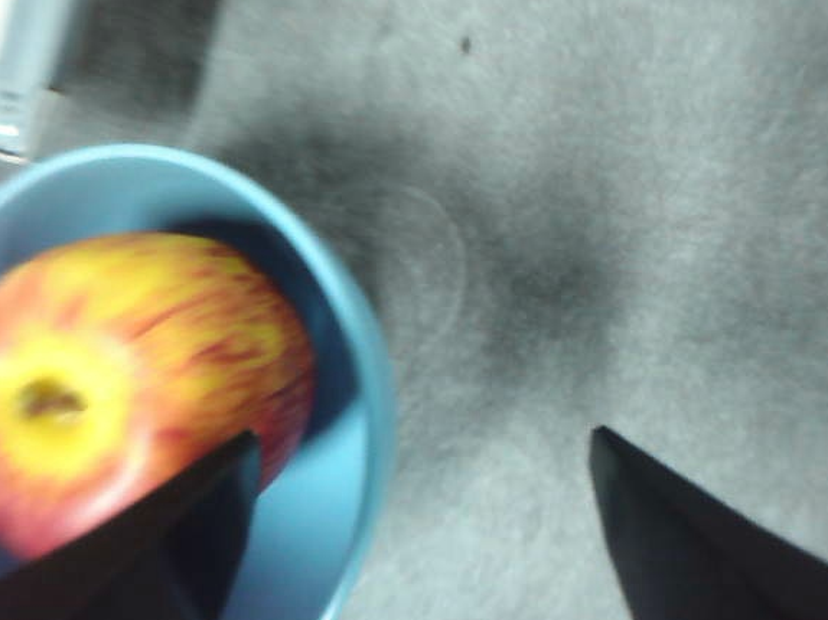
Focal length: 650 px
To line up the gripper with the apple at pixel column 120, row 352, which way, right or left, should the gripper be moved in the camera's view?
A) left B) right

A) left

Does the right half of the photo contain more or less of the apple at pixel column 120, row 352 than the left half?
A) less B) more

A) less

